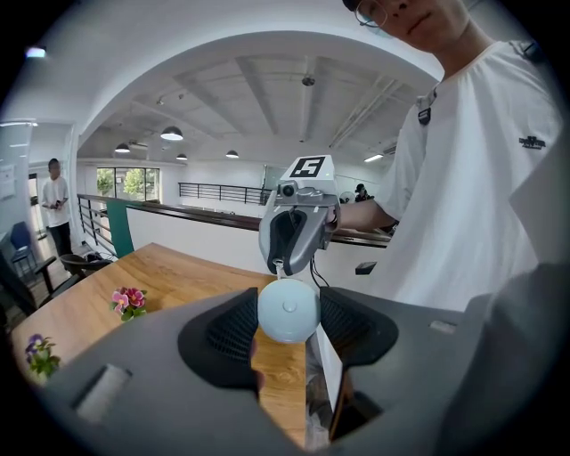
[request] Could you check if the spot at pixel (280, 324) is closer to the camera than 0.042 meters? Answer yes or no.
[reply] No.
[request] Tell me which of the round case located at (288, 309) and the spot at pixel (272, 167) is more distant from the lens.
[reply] That would be the spot at pixel (272, 167).
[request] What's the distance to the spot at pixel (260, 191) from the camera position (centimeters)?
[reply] It's 609.0 centimeters away.
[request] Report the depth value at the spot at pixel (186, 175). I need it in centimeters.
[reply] Roughly 561.7 centimeters.
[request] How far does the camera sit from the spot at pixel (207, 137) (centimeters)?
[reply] Looks like 500.5 centimeters.
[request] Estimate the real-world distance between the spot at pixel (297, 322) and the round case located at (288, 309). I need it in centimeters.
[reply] That's roughly 1.1 centimeters.
